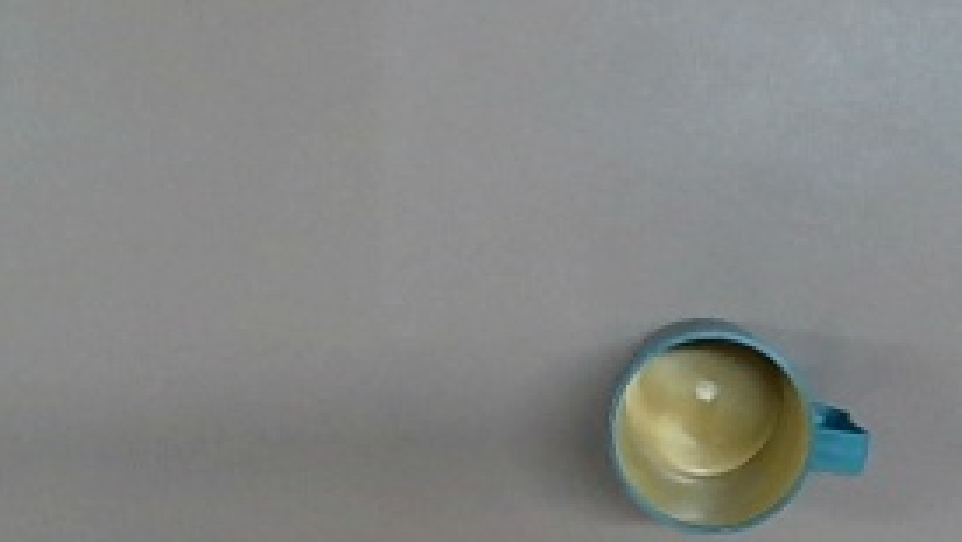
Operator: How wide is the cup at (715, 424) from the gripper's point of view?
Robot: 94 millimetres
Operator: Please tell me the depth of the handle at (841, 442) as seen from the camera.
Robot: 601 millimetres
